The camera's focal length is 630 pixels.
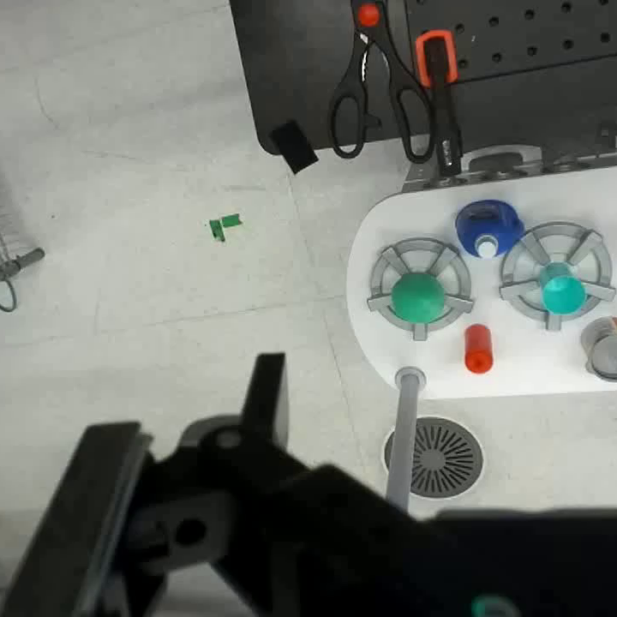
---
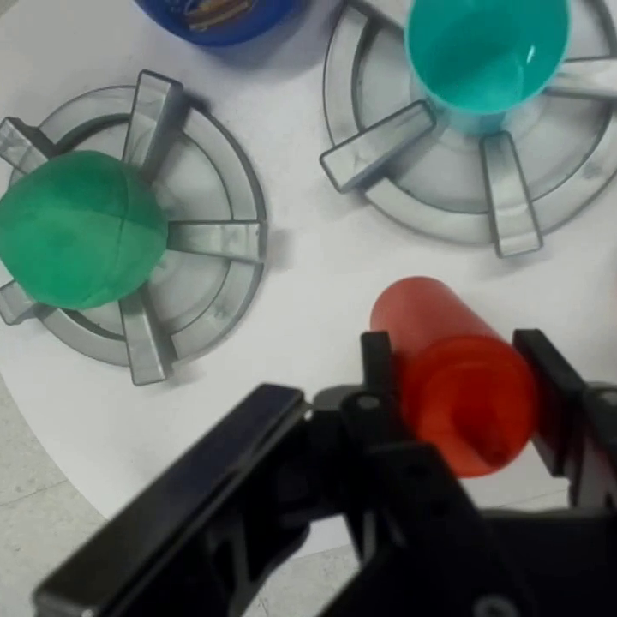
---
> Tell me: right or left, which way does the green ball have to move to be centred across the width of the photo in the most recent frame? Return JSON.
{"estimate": "right"}
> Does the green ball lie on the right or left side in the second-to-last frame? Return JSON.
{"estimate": "right"}
